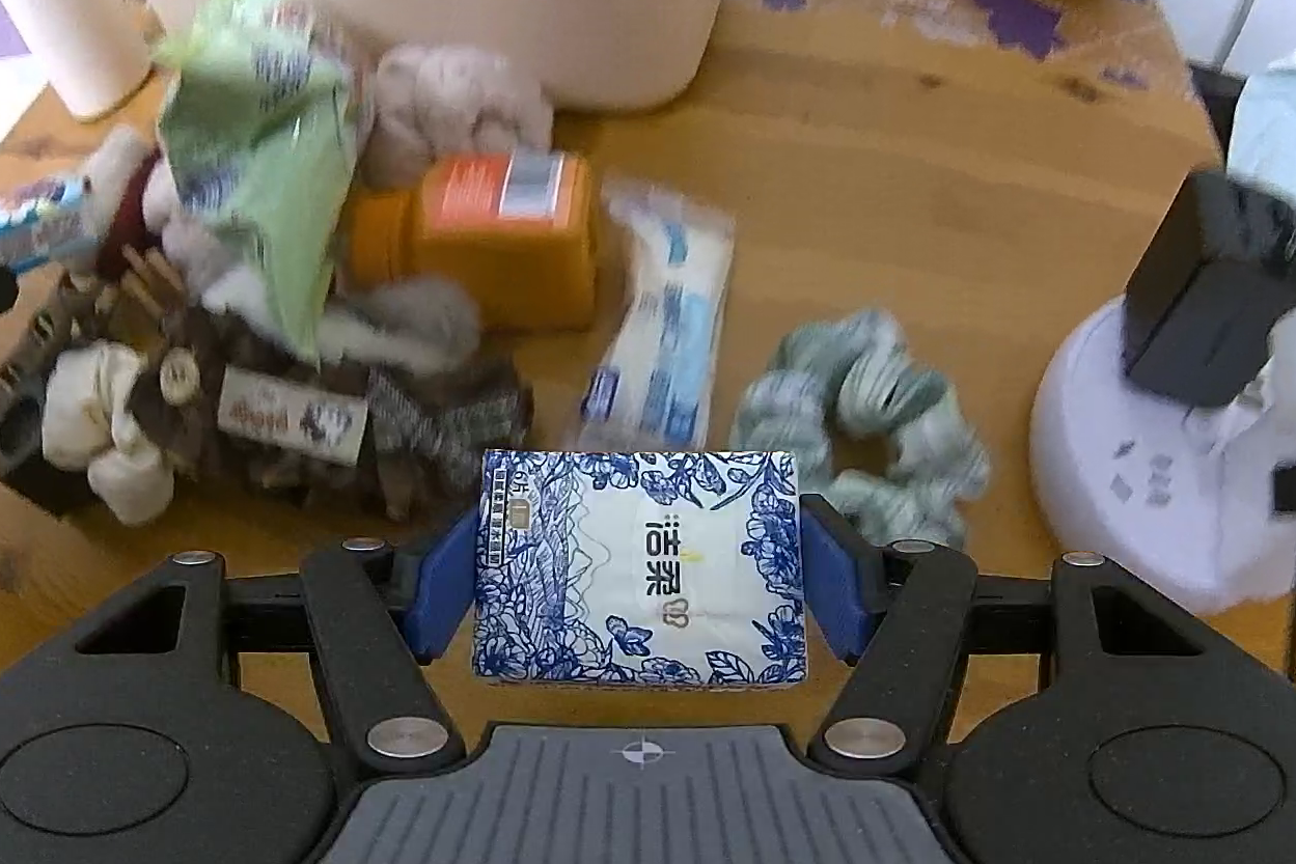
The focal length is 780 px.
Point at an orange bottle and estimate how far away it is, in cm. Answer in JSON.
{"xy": [492, 249], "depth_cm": 23.3}
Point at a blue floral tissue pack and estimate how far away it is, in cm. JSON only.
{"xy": [642, 565], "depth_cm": 12.0}
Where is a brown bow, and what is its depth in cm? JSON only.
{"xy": [284, 425], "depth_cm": 20.5}
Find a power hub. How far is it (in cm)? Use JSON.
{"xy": [1166, 425], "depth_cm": 20.3}
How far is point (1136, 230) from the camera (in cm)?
28.4
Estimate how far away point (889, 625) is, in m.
0.08
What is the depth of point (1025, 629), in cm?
8.2
